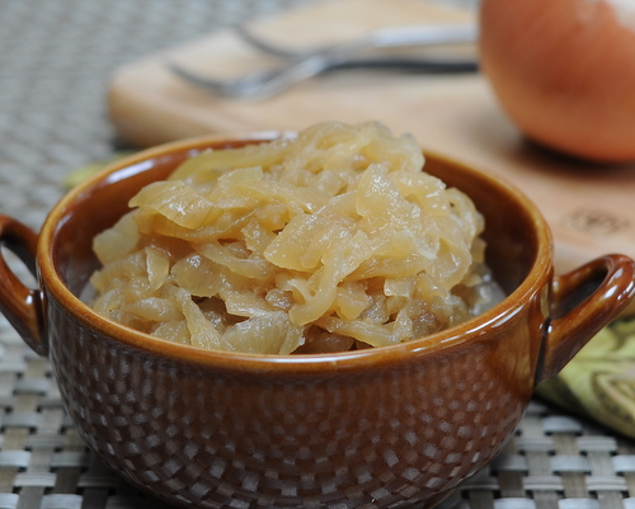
Question: In this picture, how far from the camera is the bowl rim at pixel 288,359, in centimeters? Digits only.
Answer: 33.7

Question: Longest side of the bowl rim at pixel 288,359 — how long, in centimeters? Digits only.
Answer: 12.4

